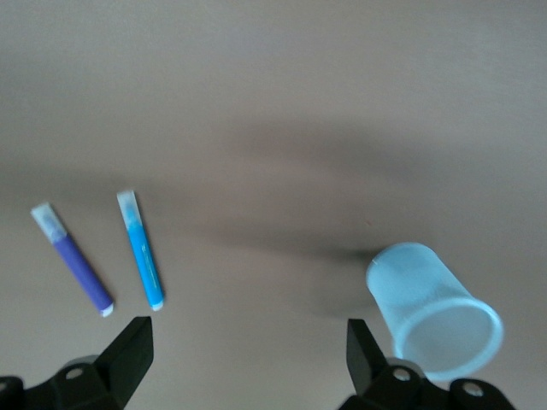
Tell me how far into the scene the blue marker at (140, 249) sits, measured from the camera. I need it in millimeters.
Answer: 330
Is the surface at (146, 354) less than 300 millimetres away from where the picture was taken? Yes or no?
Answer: Yes.
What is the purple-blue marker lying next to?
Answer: a light blue marker
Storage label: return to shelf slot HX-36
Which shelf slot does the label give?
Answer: HX-36
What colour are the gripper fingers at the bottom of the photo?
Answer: The gripper fingers are black.
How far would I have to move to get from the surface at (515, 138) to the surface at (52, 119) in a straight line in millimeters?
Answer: 421
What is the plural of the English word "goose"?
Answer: geese
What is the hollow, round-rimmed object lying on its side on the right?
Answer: It is a plastic cup.
